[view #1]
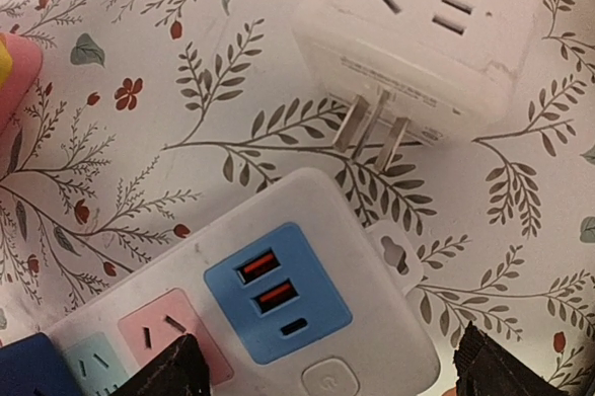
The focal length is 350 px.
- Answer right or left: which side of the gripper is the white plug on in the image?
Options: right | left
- right
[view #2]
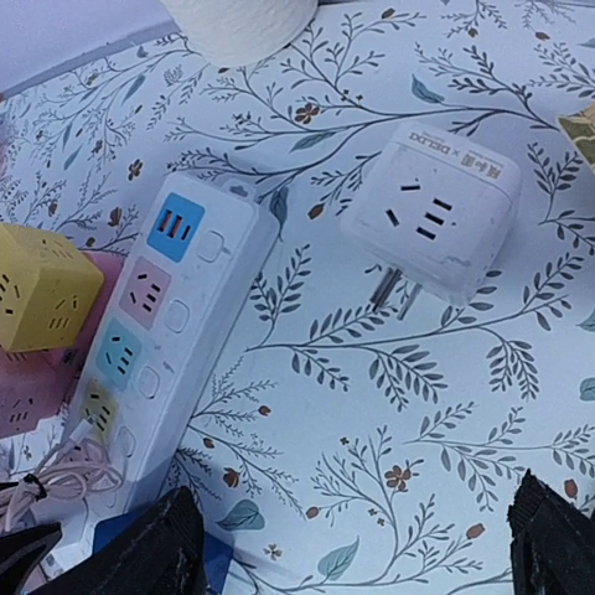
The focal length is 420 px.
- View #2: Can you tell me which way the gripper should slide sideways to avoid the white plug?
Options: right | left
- left
